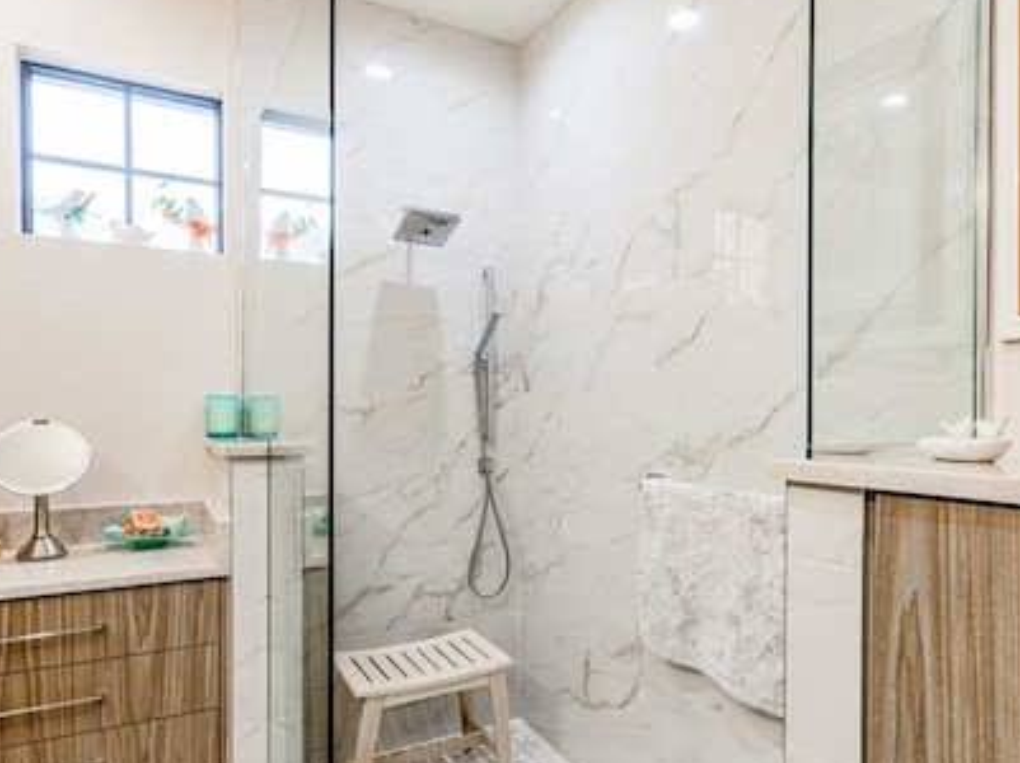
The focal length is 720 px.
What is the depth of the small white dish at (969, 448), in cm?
108.4
